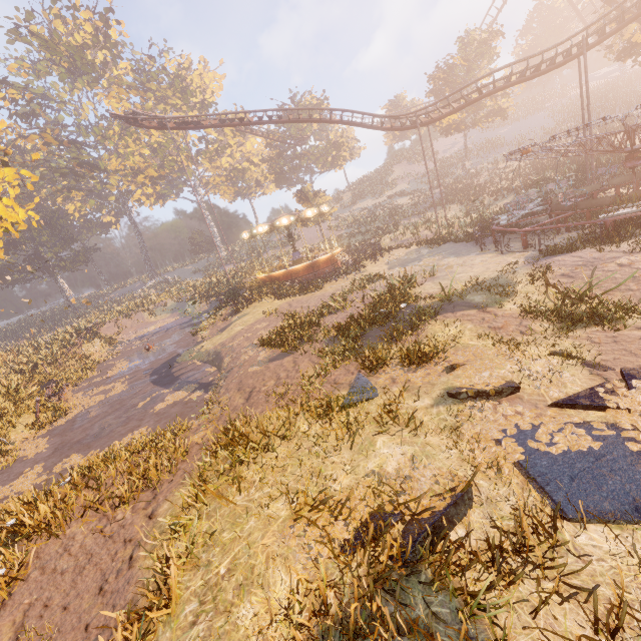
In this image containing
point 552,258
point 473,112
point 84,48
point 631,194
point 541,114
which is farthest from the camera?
point 541,114

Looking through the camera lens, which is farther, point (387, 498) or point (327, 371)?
point (327, 371)

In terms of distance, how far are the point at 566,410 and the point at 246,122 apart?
3229cm

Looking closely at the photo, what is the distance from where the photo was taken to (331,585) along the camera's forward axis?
3289 mm

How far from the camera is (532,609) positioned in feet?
9.88

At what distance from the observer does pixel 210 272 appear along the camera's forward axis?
4847 cm

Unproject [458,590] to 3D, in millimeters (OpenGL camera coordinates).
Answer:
(1359, -2663, -3162)

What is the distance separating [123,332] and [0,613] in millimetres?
30785

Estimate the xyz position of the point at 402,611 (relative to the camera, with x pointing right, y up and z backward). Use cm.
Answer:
(78, -277, -305)

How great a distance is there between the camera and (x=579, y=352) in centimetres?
644

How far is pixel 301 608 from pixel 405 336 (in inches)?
268

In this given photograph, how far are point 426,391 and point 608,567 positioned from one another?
3.40m

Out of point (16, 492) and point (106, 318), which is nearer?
point (16, 492)

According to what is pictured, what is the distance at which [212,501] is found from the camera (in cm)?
485

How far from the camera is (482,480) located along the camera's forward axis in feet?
14.4

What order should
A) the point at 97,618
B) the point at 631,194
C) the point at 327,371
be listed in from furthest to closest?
the point at 631,194 → the point at 327,371 → the point at 97,618

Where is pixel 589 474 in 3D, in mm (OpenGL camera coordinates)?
(3353, -1917, -3996)

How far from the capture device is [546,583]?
3.16 m

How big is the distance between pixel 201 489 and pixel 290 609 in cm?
244

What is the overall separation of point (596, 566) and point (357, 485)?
2.65m

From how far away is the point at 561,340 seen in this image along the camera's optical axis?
6957 mm

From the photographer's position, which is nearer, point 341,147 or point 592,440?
point 592,440

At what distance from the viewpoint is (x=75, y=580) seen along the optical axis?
482 cm
